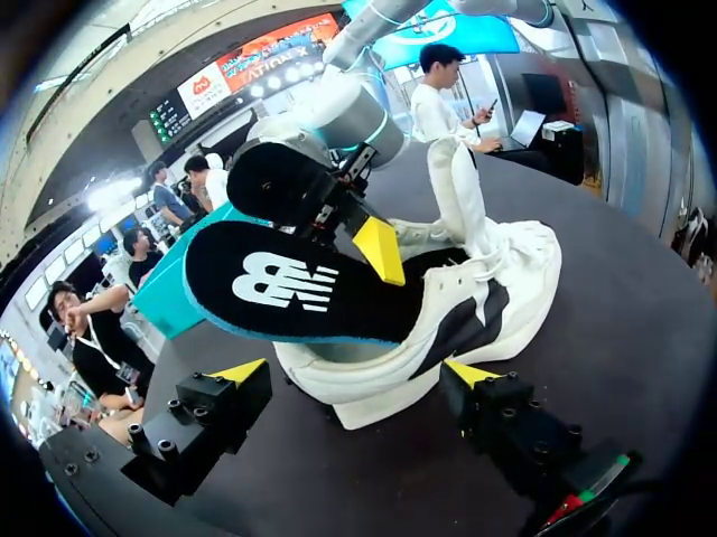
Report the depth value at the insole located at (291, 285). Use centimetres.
Approximately 10.2 centimetres.

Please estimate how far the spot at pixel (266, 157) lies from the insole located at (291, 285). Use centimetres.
Approximately 11.6 centimetres.

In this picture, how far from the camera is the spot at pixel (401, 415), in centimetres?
Approximately 17.4 centimetres.

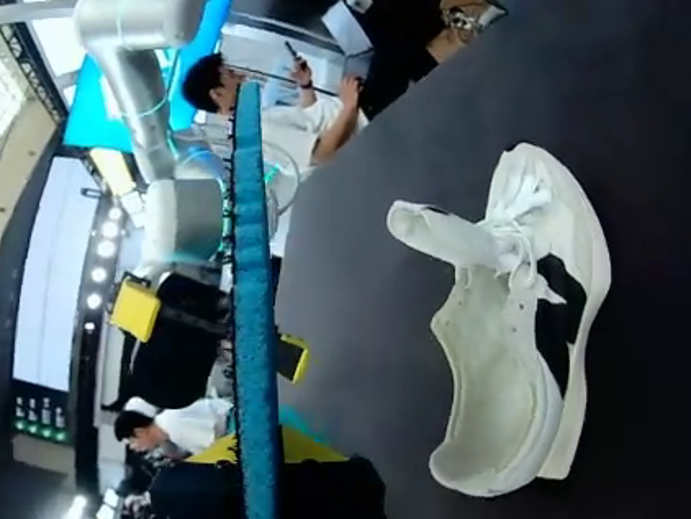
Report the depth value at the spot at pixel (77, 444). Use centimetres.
Approximately 395.1 centimetres.

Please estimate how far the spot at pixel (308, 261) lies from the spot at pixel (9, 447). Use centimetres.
Approximately 685.4 centimetres.

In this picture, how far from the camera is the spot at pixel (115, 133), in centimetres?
Approximately 130.5 centimetres.

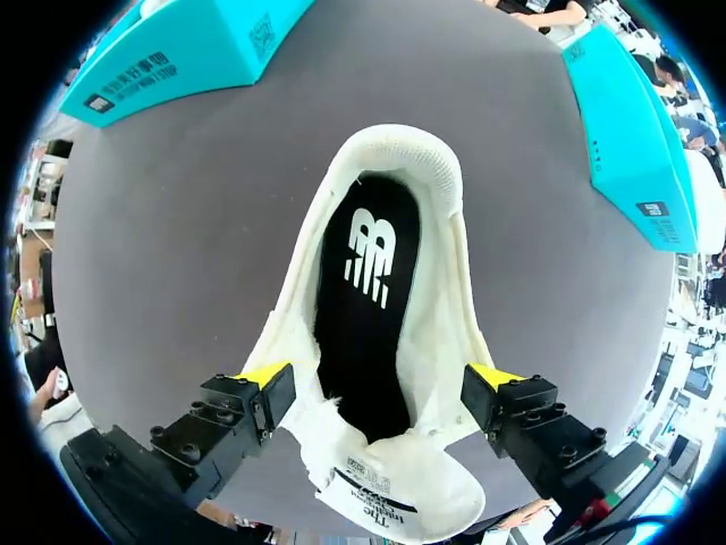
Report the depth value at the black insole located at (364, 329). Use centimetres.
Approximately 15.8 centimetres.

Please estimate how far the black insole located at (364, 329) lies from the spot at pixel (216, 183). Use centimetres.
Approximately 17.9 centimetres.

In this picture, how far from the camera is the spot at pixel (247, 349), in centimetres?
Approximately 18.1 centimetres.

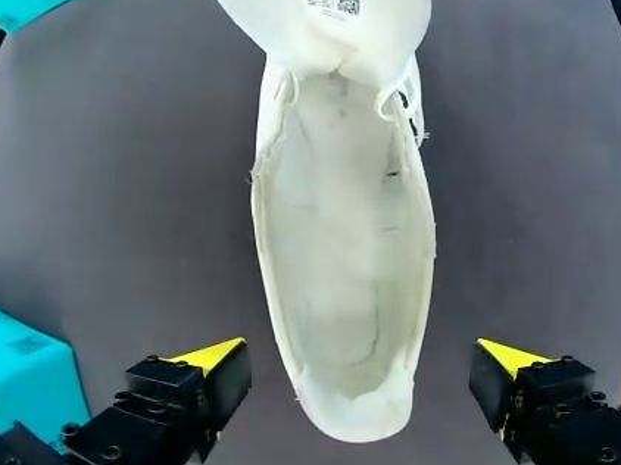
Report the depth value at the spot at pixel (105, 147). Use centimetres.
Approximately 22.9 centimetres.

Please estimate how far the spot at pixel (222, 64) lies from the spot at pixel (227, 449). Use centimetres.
Approximately 33.3 centimetres.

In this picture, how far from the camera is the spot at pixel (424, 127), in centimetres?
Approximately 21.4 centimetres.

